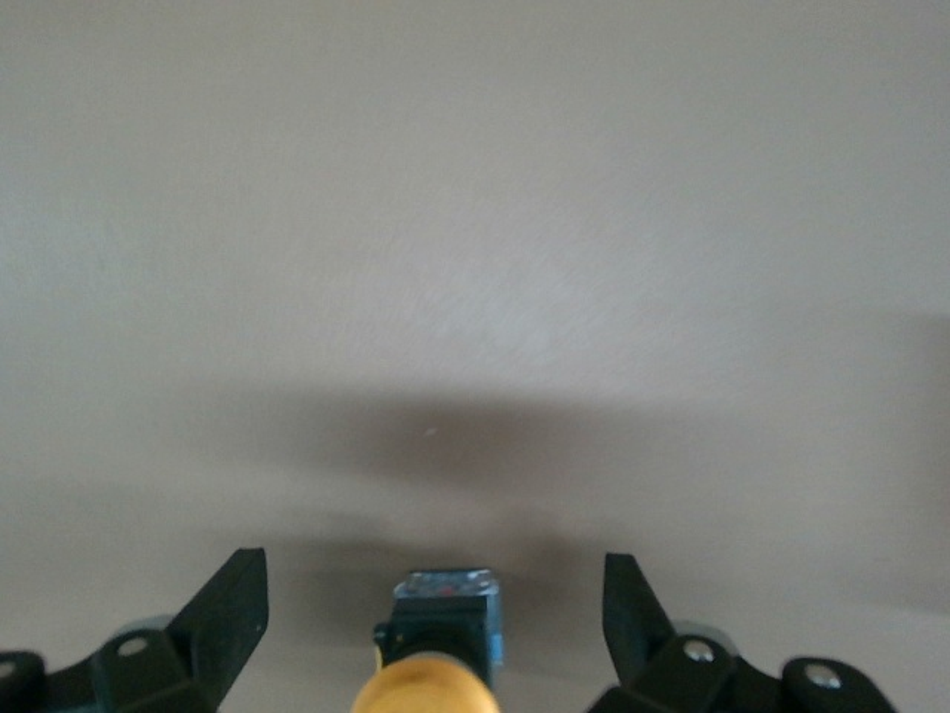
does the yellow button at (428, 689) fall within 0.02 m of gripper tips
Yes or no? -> no
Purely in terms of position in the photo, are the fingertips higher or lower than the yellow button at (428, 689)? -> higher
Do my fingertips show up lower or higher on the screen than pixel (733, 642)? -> higher
